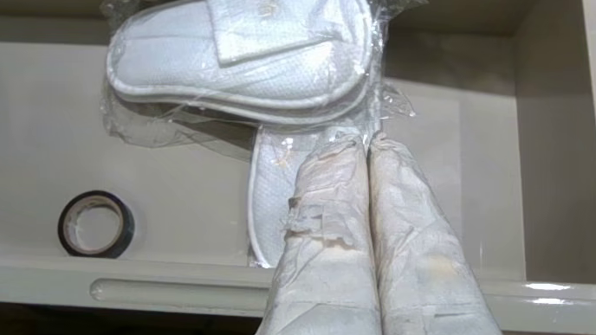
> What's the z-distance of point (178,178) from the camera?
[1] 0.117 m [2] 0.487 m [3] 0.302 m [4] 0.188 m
2
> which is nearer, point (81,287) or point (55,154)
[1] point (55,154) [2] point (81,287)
2
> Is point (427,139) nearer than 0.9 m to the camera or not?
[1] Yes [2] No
1
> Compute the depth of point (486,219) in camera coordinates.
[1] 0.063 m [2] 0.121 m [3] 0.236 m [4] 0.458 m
4
